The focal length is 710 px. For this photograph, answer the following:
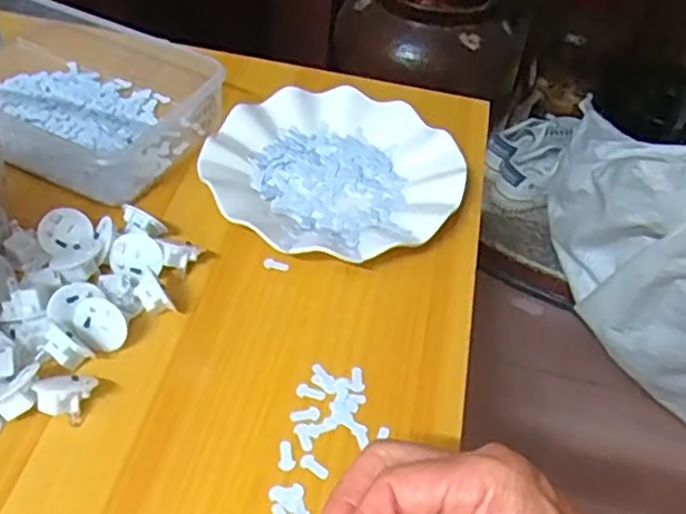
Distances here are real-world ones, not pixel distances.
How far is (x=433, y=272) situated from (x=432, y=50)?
2.496ft

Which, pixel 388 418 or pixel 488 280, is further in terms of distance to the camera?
pixel 488 280

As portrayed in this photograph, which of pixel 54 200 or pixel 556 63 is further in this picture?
pixel 556 63

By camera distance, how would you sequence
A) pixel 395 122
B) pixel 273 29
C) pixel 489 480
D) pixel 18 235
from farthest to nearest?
1. pixel 273 29
2. pixel 395 122
3. pixel 18 235
4. pixel 489 480

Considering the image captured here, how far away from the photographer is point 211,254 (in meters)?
0.479

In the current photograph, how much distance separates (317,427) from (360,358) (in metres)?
0.054

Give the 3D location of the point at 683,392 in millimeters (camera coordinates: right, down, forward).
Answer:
(475, 189, 997)

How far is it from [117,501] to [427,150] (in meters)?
0.337

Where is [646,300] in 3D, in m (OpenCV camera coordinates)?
(0.425, 0.062, 0.999)

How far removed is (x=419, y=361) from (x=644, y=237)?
26.80 inches

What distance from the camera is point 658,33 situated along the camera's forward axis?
124.3 centimetres

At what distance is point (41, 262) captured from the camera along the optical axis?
0.455m

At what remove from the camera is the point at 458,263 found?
48.3cm

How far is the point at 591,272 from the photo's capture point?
41.99 inches

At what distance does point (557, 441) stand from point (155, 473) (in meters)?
0.774

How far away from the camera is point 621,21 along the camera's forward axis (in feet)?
4.109

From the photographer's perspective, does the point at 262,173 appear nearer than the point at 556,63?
Yes

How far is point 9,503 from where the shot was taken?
1.169ft

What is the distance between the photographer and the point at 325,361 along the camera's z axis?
430 mm

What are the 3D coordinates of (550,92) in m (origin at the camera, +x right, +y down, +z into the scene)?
(0.409, -0.324, 1.408)

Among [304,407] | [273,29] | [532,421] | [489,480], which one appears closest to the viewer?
[489,480]

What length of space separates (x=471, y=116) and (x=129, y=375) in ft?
1.190

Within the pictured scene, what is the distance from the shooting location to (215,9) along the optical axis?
1.303 m
